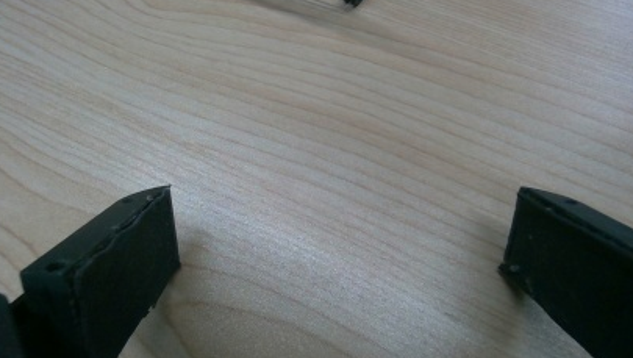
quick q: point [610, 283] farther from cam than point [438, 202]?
no
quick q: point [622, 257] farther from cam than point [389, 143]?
no
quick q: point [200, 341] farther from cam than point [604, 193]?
no
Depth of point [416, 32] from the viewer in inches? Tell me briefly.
Looks like 5.3 inches.
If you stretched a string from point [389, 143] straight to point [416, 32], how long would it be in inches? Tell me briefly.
Straight line: 2.2 inches.
